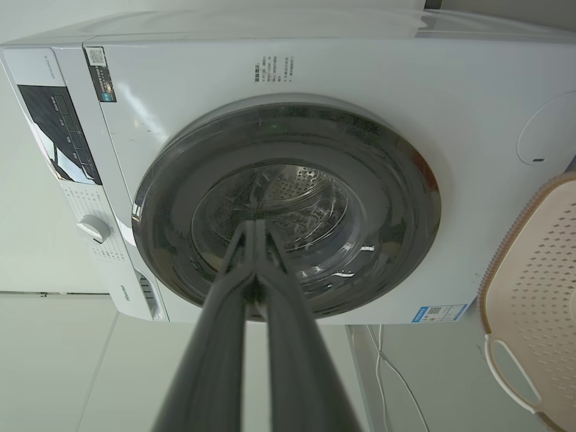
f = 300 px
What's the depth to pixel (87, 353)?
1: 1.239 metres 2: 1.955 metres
1
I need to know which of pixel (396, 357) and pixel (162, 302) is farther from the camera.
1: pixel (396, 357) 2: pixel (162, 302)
1
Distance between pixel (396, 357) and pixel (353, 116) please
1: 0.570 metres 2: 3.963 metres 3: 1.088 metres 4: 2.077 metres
3
